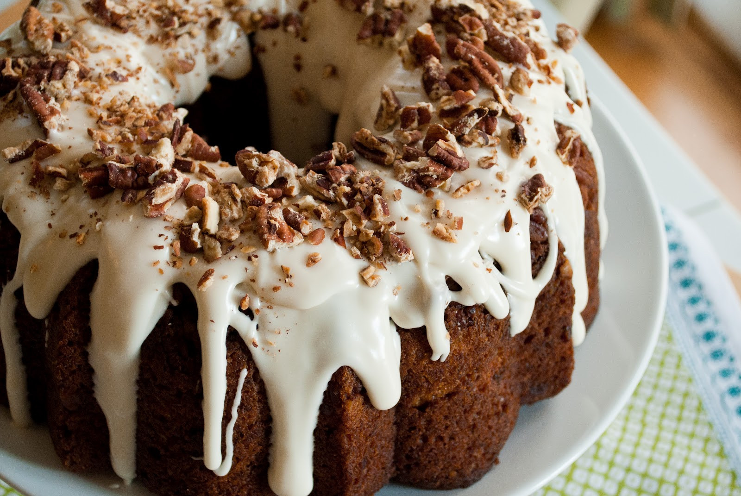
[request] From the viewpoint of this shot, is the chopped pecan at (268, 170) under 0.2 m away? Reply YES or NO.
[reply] NO
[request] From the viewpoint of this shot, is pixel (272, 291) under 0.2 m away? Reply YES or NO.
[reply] NO
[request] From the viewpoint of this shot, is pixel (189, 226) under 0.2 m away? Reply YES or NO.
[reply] NO
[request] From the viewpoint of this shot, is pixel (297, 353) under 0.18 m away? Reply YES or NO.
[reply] NO
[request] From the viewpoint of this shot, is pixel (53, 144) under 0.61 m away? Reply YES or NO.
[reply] YES
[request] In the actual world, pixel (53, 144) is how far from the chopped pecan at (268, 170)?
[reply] 68 mm
